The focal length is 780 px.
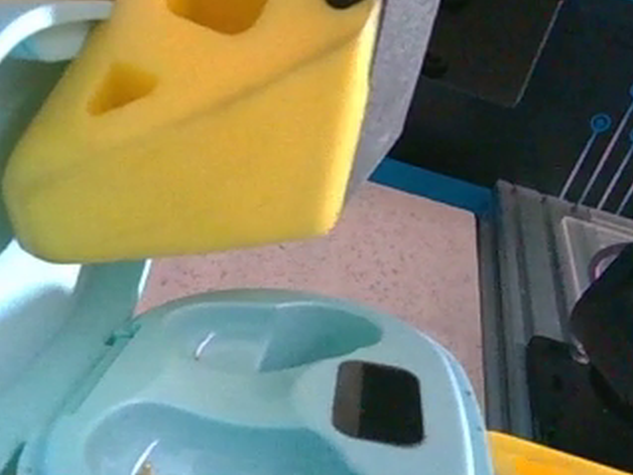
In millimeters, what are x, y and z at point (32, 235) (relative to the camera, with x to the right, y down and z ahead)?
(-26, 0, 69)

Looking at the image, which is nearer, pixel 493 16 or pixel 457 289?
pixel 493 16

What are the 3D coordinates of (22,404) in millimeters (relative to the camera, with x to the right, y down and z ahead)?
(-27, 15, 69)

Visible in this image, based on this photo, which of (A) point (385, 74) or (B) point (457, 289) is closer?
(A) point (385, 74)

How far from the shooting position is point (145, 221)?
0.073 meters

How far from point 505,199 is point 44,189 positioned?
0.678 m

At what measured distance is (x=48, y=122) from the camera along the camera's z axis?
0.066m

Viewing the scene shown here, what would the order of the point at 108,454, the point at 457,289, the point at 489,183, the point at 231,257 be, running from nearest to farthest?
the point at 108,454
the point at 231,257
the point at 457,289
the point at 489,183

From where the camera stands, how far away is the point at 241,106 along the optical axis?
6.7cm

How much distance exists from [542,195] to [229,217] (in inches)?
27.45

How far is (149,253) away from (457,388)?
3.3 cm

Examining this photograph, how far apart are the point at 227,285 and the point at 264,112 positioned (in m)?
0.472

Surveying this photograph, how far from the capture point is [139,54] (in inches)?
2.64

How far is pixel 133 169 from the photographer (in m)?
0.068

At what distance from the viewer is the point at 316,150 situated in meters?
0.075

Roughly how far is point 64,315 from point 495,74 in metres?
0.085

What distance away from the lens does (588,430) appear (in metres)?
0.452

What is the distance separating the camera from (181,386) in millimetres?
71

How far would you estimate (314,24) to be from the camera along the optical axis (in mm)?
67

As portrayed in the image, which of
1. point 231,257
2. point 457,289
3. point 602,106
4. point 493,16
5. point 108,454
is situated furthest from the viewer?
point 602,106

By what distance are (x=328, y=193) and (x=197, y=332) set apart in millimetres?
21

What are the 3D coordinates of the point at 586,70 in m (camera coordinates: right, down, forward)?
(0.230, -0.143, 0.669)

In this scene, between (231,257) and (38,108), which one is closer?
(38,108)
